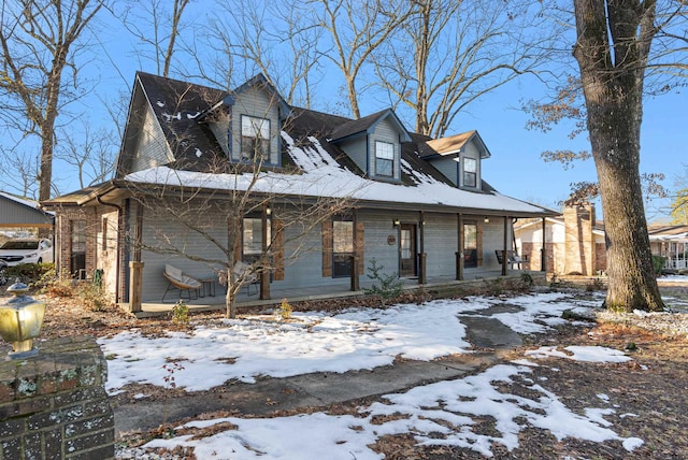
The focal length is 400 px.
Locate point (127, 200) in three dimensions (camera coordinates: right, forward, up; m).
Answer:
(-4.83, 9.02, 0.66)

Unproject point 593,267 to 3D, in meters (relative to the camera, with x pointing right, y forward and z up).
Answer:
(13.20, 21.34, -1.96)

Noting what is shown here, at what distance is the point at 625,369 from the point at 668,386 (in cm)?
65

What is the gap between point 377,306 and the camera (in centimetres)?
1011

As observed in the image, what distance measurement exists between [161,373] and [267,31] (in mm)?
10654

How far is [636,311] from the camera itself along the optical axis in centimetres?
837

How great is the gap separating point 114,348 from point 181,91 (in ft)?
28.8

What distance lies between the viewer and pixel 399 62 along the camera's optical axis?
2419 centimetres

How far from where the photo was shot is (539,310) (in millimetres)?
9930

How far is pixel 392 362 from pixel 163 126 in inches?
345

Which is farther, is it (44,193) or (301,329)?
(44,193)

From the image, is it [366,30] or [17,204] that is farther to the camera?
[366,30]

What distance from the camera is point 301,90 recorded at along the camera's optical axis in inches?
858

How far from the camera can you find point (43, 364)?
1.96 metres

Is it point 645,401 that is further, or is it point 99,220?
point 99,220

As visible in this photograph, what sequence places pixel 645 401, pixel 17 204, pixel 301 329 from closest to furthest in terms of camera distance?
pixel 645 401 < pixel 301 329 < pixel 17 204

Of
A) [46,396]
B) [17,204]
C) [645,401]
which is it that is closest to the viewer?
[46,396]

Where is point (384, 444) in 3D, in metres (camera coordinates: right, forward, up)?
(0.31, 3.11, -1.65)

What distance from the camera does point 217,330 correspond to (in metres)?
6.96

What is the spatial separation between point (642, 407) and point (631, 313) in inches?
203

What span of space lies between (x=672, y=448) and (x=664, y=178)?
55.9ft

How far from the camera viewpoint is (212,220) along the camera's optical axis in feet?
33.6

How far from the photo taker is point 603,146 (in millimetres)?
8875
